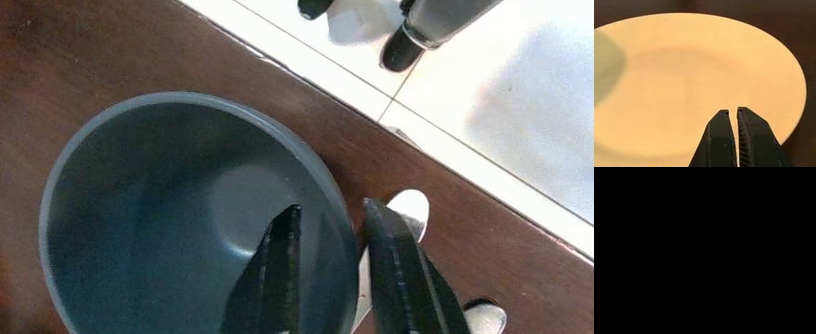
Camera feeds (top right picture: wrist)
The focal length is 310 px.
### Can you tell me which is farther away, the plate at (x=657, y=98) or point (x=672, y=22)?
point (x=672, y=22)

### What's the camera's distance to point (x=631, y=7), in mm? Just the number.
394

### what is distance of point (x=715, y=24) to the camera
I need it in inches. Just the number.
11.8

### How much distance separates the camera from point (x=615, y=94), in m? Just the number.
0.248

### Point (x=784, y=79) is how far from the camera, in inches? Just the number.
9.2

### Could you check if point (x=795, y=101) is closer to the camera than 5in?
No

